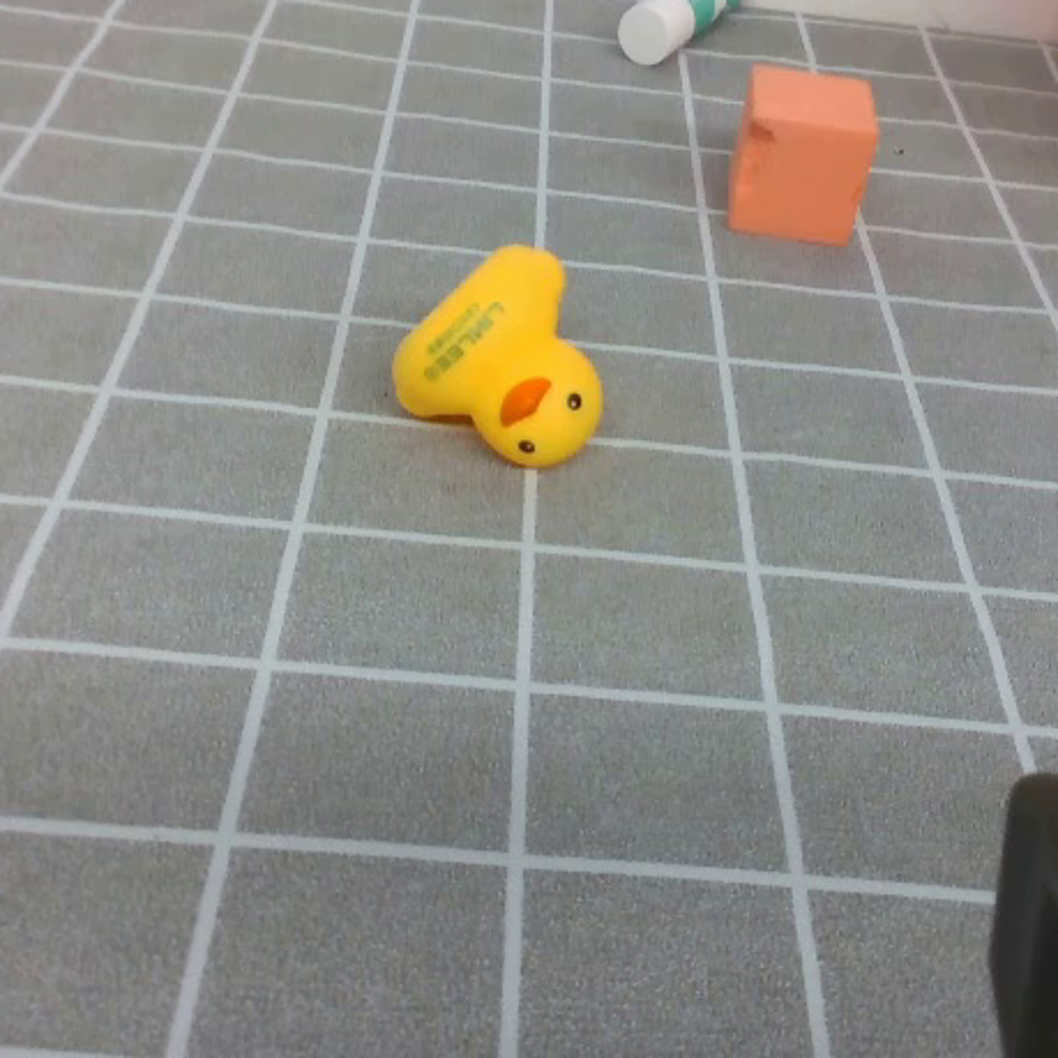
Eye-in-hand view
How broad is the orange-pink cube? Tell me briefly.
Best guess: 0.038 m.
Give me the depth of the orange-pink cube. Tell me briefly.
That's 0.392 m.
Estimate how far from the lens the yellow duck is. Tell me briefly.
About 0.308 m from the camera.
